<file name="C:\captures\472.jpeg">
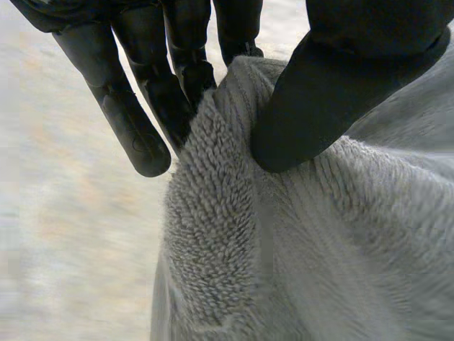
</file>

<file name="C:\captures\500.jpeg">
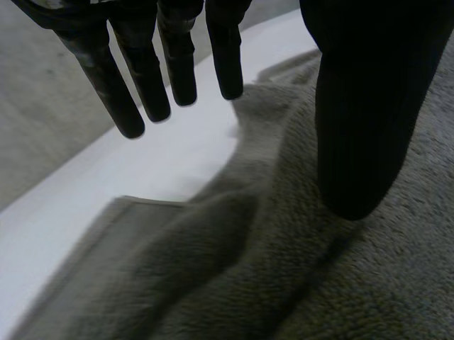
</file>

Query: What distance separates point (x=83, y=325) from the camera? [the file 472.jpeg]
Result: 19.6 inches.
